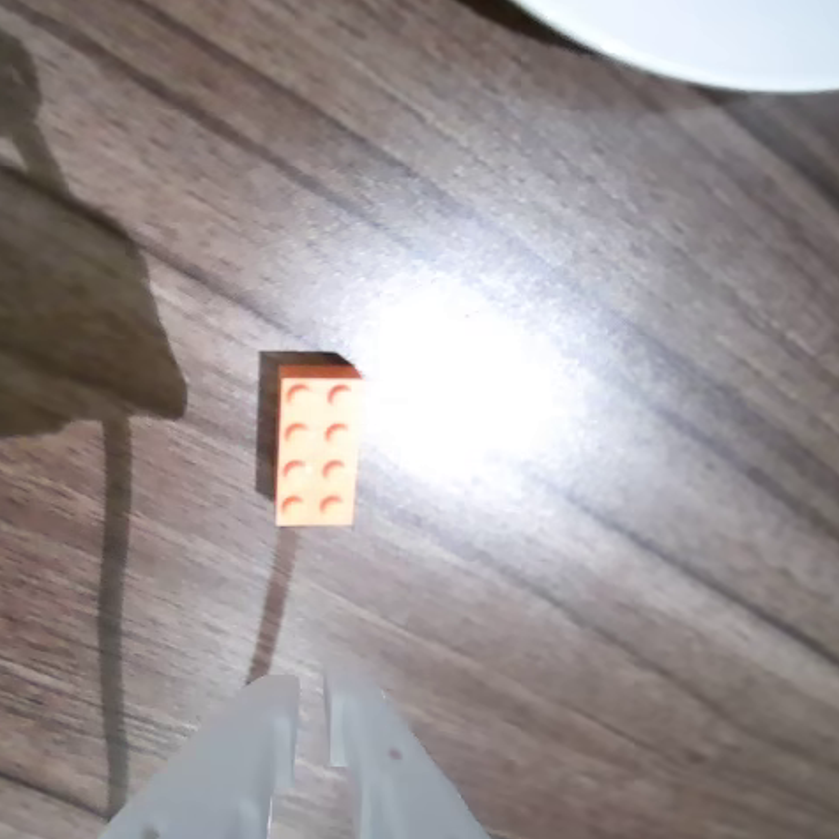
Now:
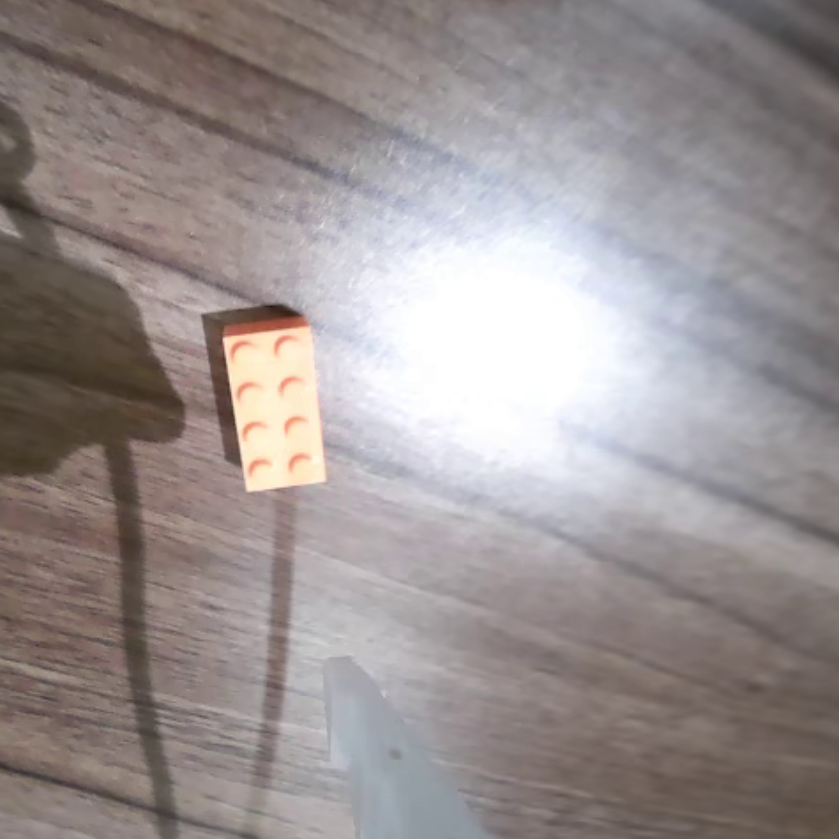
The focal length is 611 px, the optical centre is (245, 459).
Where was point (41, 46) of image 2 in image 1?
[150, 75]
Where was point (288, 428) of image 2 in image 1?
[327, 470]
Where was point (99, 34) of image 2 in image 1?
[208, 74]
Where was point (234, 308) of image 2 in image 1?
[291, 349]
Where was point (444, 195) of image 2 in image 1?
[501, 275]
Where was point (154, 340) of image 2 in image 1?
[209, 367]
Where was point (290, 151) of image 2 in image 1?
[369, 213]
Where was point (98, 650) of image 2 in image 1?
[94, 659]
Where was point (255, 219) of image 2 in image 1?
[324, 269]
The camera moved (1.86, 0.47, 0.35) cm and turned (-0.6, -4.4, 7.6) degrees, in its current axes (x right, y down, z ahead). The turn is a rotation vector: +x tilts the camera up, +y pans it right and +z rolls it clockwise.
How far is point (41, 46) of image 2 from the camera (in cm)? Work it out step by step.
Same point in image 1: (150, 75)
Lens distortion: small
Without the rotation = (150, 75) rotated by (0.6, 4.4, -7.6) degrees = (147, 84)
Disparity in x = 147 − 41 = 106 px
Pixels from centre = 147 − 245 = -98 px
Depth = (focal length × move right − pixels from centre × move ahead) / disparity = (611 × 1.86 − (-98) × 0.35) / 106 = (1136.46 − (-34.3)) / 106 = 1170.76 / 106 = 11.0 cm
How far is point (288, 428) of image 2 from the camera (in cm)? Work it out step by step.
Same point in image 1: (327, 470)
Lens distortion: small
Without the rotation = (327, 470) rotated by (0.6, 4.4, -7.6) degrees = (376, 449)
Disparity in x = 376 − 288 = 88 px
Pixels from centre = 376 − 245 = 131 px
Depth = (focal length × move right − pixels from centre × move ahead) / disparity = (611 × 1.86 − 131 × 0.35) / 88 = (1136.46 − 45.85) / 88 = 1090.61 / 88 = 12.4 cm
